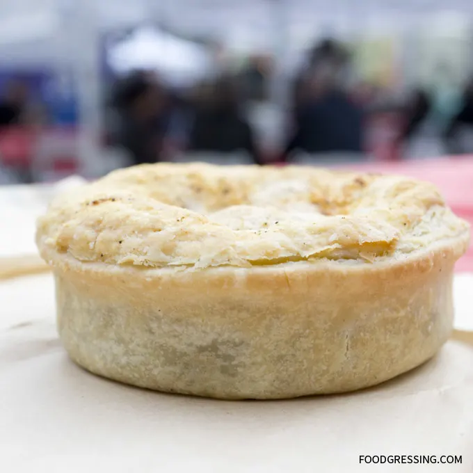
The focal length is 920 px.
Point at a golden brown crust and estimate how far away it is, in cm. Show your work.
Location: (243, 215)
Edges: (41, 219), (458, 219)
Apparent size = 458 - 41 = 417 px
Actual size: about 11.2 cm
Depth = focal length * actual size / apparent size = 920 * 11.2 / 417 = 24.7 cm
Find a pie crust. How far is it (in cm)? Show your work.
Location: (252, 277)
Edges: (54, 270), (451, 277)
Apparent size = sqrt((451 - 54)^2 + (277 - 270)^2) = 397 px
Actual size: about 10.1 cm
Depth = focal length * actual size / apparent size = 920 * 10.1 / 397 = 23.4 cm
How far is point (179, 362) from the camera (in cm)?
23.2
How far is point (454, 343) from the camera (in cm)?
27.0
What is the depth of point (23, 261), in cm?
36.3
